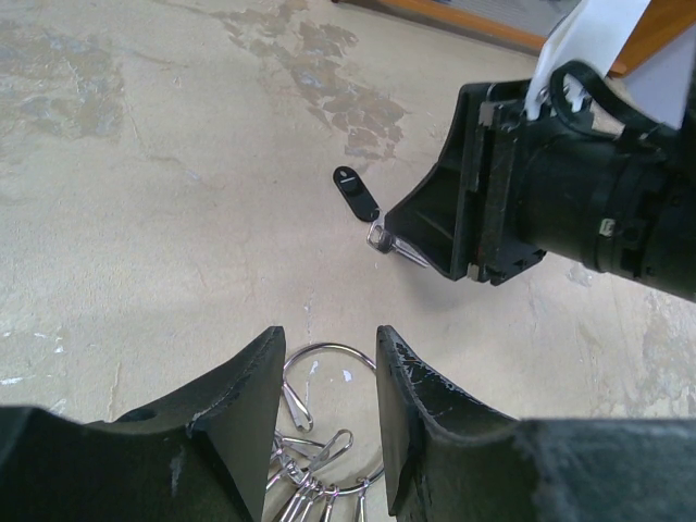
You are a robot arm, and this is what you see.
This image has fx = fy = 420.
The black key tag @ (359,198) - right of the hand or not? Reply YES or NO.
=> YES
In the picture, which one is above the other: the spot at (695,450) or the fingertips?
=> the fingertips
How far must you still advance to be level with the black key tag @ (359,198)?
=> 6.6 inches
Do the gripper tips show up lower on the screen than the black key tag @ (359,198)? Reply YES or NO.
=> YES
